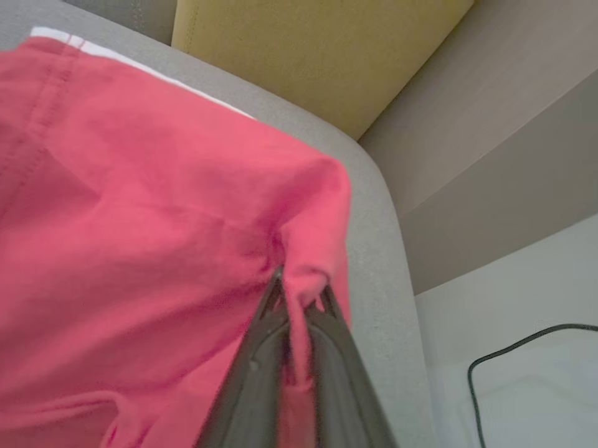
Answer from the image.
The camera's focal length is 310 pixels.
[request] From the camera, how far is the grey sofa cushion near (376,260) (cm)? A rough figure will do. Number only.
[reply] 30
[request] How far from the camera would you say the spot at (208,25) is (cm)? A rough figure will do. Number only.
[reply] 36
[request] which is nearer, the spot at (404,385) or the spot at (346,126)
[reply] spot at (404,385)
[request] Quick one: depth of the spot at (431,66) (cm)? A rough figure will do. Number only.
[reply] 42
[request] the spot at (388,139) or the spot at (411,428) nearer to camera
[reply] spot at (411,428)
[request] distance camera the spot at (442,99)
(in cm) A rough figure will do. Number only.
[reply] 40
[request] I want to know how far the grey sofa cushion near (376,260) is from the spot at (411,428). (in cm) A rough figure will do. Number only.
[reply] 14
